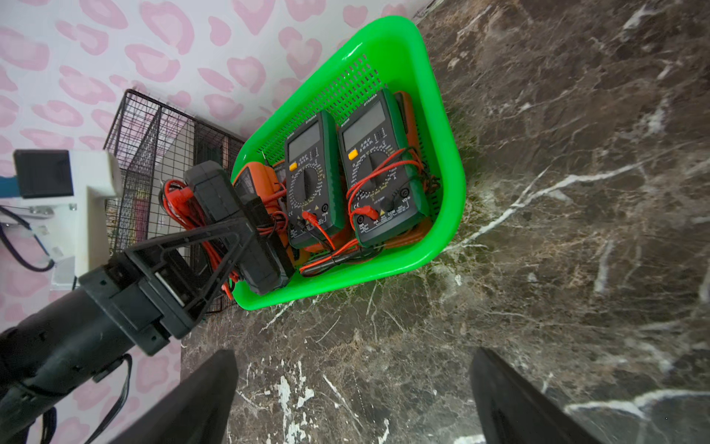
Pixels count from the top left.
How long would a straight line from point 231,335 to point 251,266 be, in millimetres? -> 431 mm
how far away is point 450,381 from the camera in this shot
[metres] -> 0.269 m
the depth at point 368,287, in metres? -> 0.353 m
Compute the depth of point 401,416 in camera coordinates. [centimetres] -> 29.7 cm
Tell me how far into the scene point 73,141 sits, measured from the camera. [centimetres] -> 47.0 cm
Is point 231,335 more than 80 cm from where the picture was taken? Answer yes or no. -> no
